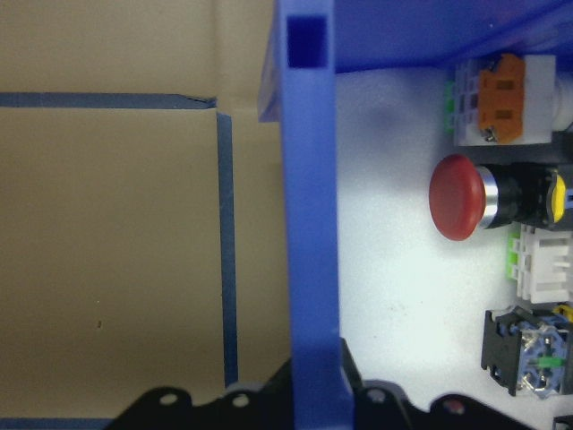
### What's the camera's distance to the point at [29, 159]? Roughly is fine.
roughly 11 inches

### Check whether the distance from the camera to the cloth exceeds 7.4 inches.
I'd need a view that shows the cloth, and this one doesn't.

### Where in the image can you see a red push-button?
[456, 197]

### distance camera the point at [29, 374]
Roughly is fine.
roughly 12 inches

